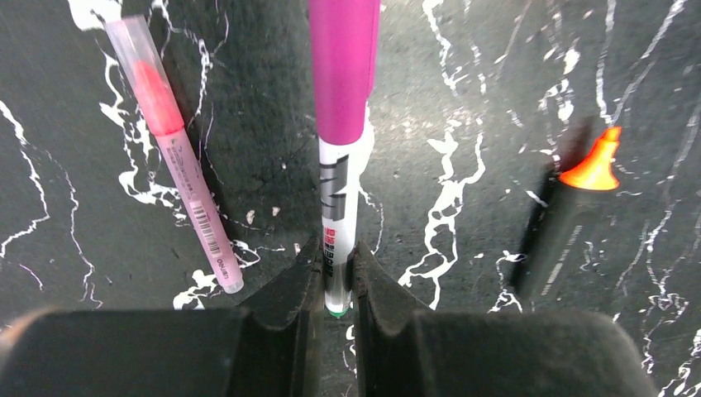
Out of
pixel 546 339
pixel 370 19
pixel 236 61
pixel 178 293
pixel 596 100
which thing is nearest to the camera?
pixel 546 339

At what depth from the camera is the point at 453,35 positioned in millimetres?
139

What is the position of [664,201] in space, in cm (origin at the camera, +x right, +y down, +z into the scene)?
(17.4, 0.0, 19.2)

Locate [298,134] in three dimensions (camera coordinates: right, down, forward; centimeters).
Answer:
(-1.9, -2.8, 15.0)

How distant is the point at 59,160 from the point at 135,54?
0.192ft

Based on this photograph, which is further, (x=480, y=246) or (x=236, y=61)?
(x=480, y=246)

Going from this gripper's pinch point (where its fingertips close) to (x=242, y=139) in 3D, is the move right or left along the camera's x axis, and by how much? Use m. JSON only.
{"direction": "left", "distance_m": 0.039}

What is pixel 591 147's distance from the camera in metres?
0.170

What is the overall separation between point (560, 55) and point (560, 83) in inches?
0.47

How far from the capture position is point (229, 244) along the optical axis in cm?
16.5

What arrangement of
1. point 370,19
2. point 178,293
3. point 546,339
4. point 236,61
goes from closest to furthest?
point 546,339 → point 370,19 → point 236,61 → point 178,293

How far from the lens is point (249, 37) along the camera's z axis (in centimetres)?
13.0

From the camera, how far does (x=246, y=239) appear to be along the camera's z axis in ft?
0.558

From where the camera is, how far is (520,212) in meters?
0.183

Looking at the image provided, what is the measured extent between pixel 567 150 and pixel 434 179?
0.216ft

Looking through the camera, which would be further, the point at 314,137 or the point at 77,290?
the point at 77,290

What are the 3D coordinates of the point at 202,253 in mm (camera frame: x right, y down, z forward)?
(-68, 25, 171)

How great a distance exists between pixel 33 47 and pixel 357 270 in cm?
13.5

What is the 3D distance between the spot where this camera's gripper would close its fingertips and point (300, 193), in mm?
30

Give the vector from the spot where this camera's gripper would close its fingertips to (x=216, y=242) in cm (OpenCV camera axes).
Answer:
(-5.4, 0.0, 0.7)

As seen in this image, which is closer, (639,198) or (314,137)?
(314,137)

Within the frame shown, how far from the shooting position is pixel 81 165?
0.144 m

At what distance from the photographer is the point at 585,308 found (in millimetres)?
225

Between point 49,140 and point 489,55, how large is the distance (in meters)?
0.178

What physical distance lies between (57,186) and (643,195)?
282mm

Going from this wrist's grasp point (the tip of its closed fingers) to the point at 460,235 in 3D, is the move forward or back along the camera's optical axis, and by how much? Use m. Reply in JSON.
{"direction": "forward", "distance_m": 0.036}

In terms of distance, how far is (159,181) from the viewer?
151mm
